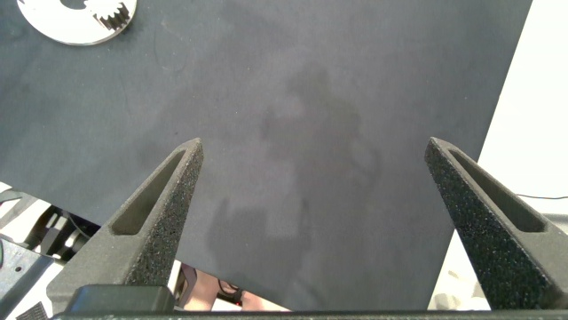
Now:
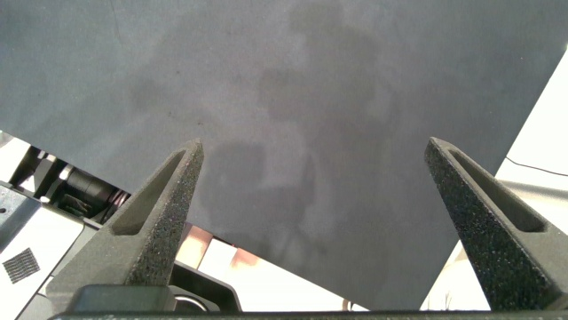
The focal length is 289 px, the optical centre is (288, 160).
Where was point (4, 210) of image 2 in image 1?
[20, 268]
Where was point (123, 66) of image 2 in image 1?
[131, 132]
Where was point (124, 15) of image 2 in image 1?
[133, 93]
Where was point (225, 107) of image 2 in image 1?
[217, 159]
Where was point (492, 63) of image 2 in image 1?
[441, 104]
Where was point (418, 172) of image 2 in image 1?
[393, 202]
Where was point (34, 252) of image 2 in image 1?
[44, 306]
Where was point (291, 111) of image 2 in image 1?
[274, 158]
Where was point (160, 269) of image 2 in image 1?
on the gripper
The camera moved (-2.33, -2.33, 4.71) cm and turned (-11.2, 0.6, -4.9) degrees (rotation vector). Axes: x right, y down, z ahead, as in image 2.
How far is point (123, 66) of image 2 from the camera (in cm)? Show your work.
In image 1: (131, 132)
Lens distortion: small
Without the rotation = (131, 132) rotated by (11.2, -0.6, 4.9) degrees = (126, 58)
Shift in y = 58 − 66 = -8 px, too small to triangulate
Depth by eye ≈ 30.3 cm
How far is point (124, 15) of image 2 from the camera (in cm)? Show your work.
In image 1: (133, 93)
Lens distortion: small
Without the rotation = (133, 93) rotated by (11.2, -0.6, 4.9) degrees = (127, 15)
Shift in x = 127 − 124 = 3 px, too small to triangulate
Depth by eye ≈ 29.9 cm
